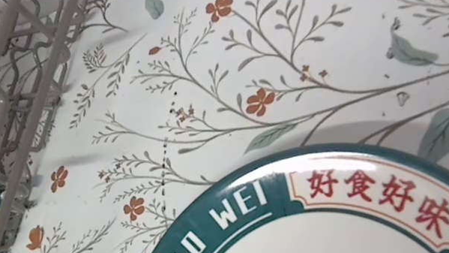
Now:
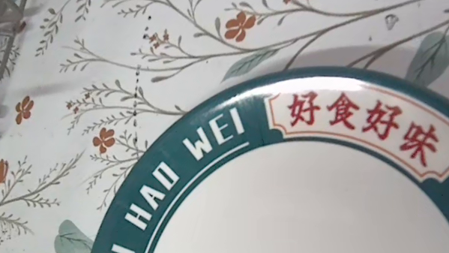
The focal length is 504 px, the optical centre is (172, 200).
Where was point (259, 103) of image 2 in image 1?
[280, 176]
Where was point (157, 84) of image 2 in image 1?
[184, 155]
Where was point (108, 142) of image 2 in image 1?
[138, 210]
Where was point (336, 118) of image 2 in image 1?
[353, 191]
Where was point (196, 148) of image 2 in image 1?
[222, 218]
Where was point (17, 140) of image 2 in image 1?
[52, 207]
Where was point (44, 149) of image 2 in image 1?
[78, 216]
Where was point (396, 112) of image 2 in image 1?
[410, 186]
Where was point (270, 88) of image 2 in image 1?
[290, 163]
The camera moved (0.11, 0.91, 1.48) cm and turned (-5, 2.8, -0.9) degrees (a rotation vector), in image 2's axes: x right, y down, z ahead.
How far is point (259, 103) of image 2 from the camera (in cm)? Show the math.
Match in image 1: (280, 176)
Lens distortion: small, but non-square pixels can throw off triangulation
Depth ~ 21.5 cm
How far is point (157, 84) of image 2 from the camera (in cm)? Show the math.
Match in image 1: (184, 155)
Lens distortion: small, but non-square pixels can throw off triangulation
Depth ~ 26.8 cm
